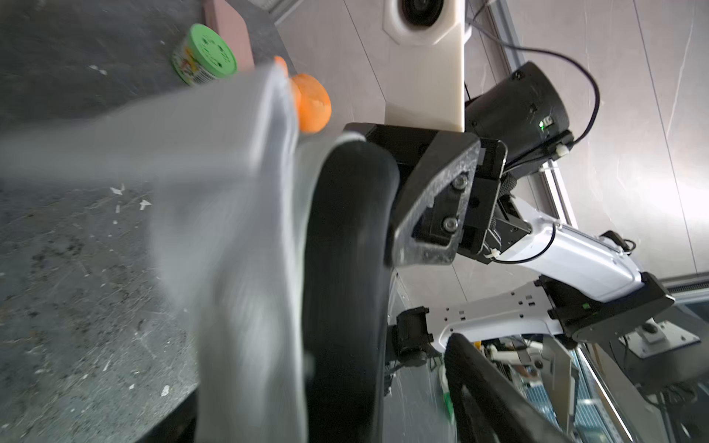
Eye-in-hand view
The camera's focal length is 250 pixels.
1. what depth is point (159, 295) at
9.6 in
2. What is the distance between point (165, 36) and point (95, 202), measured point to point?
10.1 in
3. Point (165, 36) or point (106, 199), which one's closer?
Point (106, 199)
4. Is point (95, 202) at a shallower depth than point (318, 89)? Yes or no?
Yes
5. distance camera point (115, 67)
11.0 in
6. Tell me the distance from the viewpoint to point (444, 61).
4.9 in
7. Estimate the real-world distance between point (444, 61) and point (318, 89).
18.1 in
